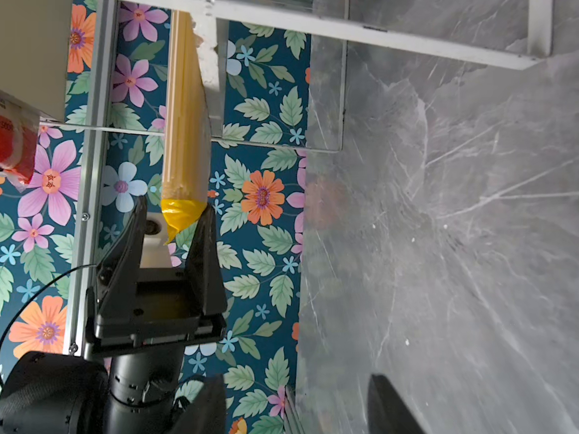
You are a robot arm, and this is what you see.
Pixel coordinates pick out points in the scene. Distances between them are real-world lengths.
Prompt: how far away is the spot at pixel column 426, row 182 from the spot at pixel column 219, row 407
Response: Approx. 20.9 centimeters.

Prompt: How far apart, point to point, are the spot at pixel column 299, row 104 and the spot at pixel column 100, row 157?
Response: Approx. 39.8 centimeters.

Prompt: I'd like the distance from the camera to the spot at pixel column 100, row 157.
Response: Approx. 60.3 centimeters.

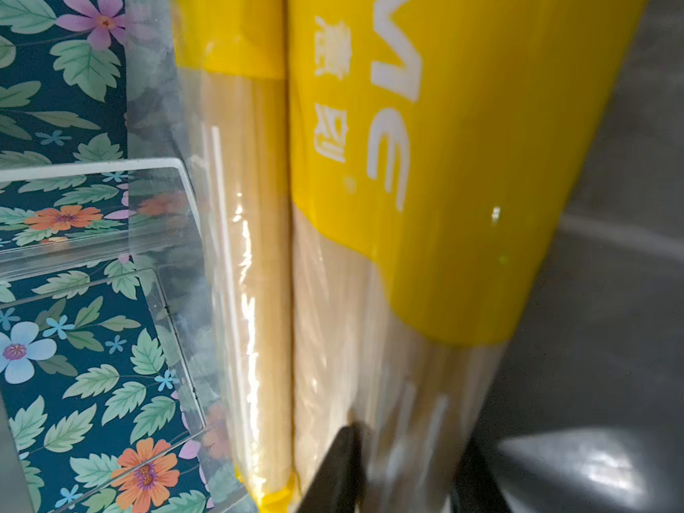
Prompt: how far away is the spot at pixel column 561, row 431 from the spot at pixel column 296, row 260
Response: Approx. 7.5 centimeters.

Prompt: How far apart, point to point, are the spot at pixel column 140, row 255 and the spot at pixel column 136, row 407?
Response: Approx. 27.2 centimeters.

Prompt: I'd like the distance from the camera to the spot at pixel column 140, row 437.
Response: Approx. 68.0 centimeters.

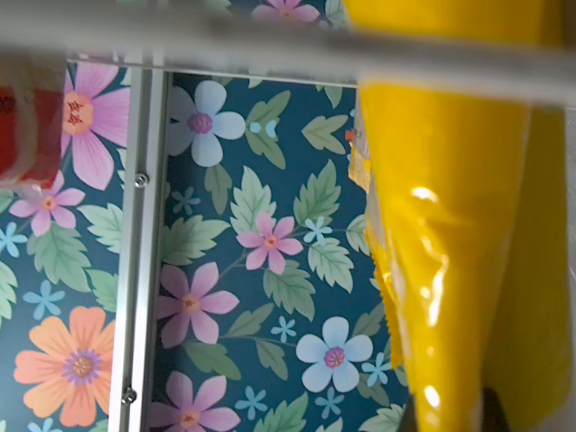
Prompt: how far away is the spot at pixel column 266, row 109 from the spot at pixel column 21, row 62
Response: Approx. 35.7 centimeters.

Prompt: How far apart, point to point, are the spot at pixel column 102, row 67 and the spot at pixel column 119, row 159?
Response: Approx. 9.3 centimeters.

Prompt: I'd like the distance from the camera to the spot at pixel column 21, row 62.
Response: Approx. 23.7 centimeters.

